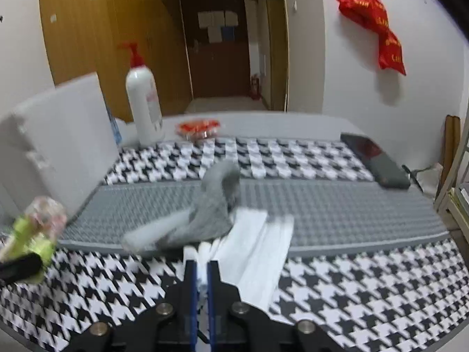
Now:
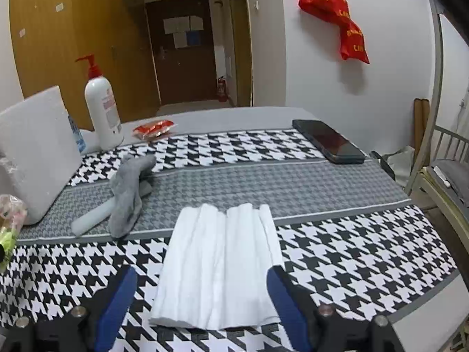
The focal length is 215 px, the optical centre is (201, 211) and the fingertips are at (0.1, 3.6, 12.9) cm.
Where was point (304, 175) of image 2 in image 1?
[357, 198]
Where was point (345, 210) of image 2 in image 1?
[394, 242]
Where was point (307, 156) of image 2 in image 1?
[358, 177]
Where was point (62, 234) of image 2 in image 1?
[98, 241]
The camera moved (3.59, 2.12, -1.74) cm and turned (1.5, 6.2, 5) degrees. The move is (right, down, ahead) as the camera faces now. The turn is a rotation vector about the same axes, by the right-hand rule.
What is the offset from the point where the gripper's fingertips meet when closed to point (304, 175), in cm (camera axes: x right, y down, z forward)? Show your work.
In image 1: (357, 198)
Lens distortion: too large to triangulate
Depth ~ 25.7 cm
Right of the camera ~ 13.7 cm
Down from the camera ~ -4.7 cm
Offset = (right, down, depth) - fingertips = (13.7, -4.7, 25.7) - (0.1, 3.6, 12.9) = (13.6, -8.3, 12.8) cm
Is that point where the fingertips would close? no
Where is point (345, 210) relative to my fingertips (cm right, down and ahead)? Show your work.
In image 1: (394, 242)
Lens distortion: too large to triangulate
Depth ~ 20.1 cm
Right of the camera ~ 16.2 cm
Down from the camera ~ 0.0 cm
Offset = (right, down, depth) - fingertips = (16.2, 0.0, 20.1) - (0.1, 3.6, 12.9) = (16.1, -3.6, 7.2) cm
Is that point where the fingertips would close? no
